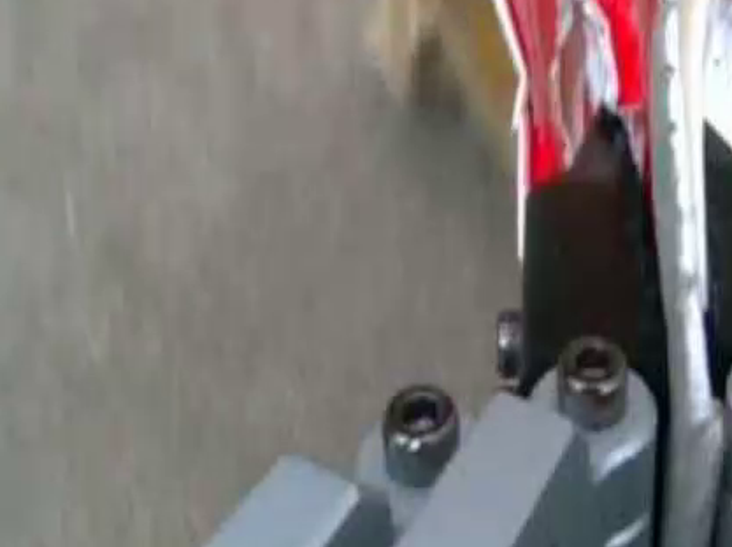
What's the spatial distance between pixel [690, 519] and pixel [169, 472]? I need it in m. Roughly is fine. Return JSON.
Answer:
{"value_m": 0.23}
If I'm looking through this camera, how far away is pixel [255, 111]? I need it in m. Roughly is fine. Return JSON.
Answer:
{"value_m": 0.33}
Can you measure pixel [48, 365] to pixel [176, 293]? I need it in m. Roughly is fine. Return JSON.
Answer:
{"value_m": 0.04}
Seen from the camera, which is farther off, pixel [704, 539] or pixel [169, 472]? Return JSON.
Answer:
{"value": "pixel [169, 472]"}
